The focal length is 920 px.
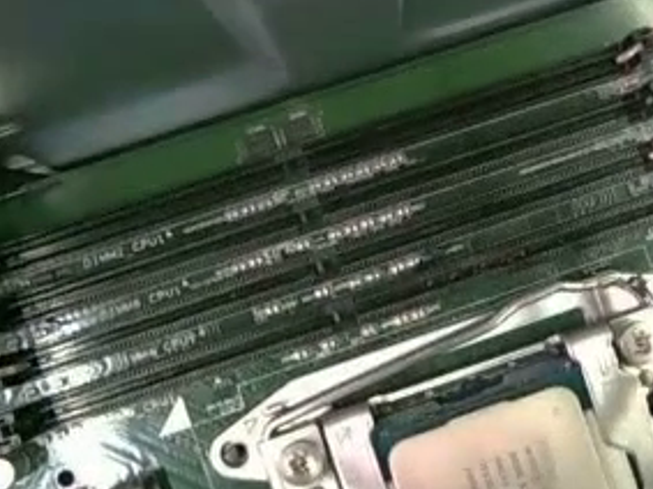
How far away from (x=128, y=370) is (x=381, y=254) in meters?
0.054

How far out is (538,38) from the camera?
17.9 centimetres

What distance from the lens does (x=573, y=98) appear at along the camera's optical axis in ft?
0.581

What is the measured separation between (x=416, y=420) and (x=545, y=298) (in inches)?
1.36

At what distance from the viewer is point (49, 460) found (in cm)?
18.6

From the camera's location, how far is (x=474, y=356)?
178 mm

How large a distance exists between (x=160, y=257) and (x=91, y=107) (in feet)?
0.108

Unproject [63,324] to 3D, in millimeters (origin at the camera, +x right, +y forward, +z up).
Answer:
(-49, 185, -15)

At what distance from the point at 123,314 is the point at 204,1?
7.8 cm

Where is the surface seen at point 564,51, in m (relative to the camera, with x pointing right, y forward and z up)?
(0.047, 0.178, 0.039)

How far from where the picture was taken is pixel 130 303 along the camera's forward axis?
184mm

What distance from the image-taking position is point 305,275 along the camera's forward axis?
7.17 inches

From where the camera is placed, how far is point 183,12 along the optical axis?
0.128 meters

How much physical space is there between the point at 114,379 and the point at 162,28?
0.258 ft

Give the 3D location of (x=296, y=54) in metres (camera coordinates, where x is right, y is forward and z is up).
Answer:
(-0.005, 0.165, 0.034)

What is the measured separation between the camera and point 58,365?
0.604 ft

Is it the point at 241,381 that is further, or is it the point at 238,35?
the point at 241,381

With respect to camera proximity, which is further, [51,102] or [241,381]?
[241,381]

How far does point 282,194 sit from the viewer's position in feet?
0.598

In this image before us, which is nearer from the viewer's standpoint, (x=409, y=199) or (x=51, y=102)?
(x=51, y=102)

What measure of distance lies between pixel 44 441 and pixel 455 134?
0.099 meters
